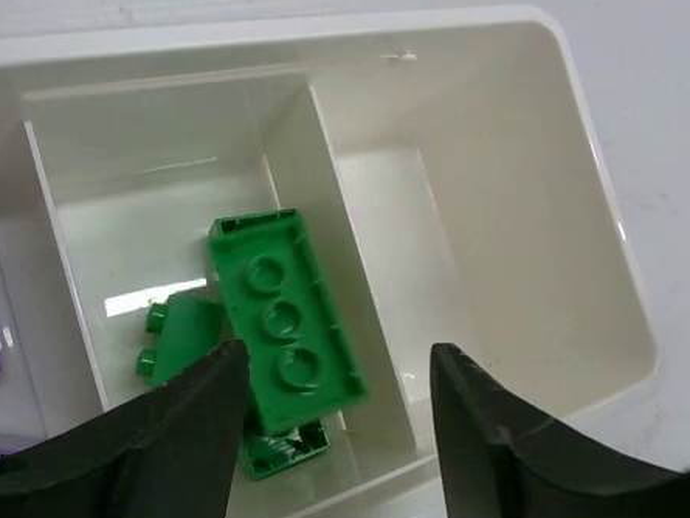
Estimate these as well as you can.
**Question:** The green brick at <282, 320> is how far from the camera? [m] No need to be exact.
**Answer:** 0.21 m

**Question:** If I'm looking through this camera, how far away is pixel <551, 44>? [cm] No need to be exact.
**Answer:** 22 cm

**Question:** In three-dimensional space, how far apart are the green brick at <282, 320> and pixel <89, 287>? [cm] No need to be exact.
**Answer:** 8 cm

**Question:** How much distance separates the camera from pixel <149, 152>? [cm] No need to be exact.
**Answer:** 22 cm

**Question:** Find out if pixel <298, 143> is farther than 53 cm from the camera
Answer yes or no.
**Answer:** no

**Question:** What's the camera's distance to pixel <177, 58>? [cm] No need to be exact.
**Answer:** 17 cm

